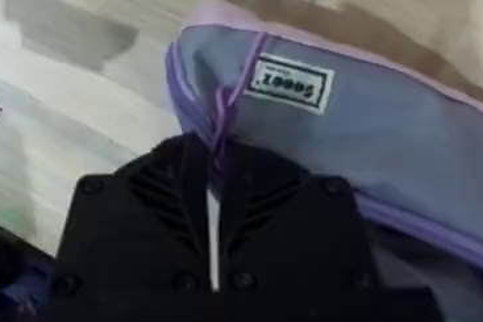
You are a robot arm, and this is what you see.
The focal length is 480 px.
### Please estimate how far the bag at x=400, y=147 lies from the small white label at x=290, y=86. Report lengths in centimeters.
5.6 cm.

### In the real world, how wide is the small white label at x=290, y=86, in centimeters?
2.0 cm.

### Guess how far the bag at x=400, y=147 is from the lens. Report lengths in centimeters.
21.3 cm.

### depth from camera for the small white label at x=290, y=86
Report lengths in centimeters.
21.6 cm.

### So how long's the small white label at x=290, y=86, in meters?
0.036 m.

